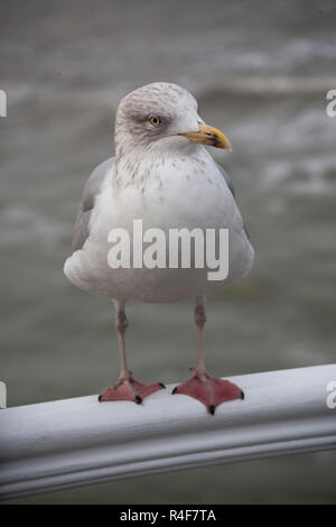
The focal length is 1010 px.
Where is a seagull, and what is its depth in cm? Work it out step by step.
Pixel: (165, 203)
Endpoints: (156, 82), (160, 389)
Size in pixels = sqrt((160 - 156)**2 + (389 - 82)**2) = 307 px
Physical size ~ 31.0 cm
Distance = focal length * physical size / size in pixels = 1010 * 31.0 / 307 = 102.0 cm
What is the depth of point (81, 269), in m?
1.123
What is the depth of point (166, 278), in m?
1.037
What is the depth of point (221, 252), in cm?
106.1
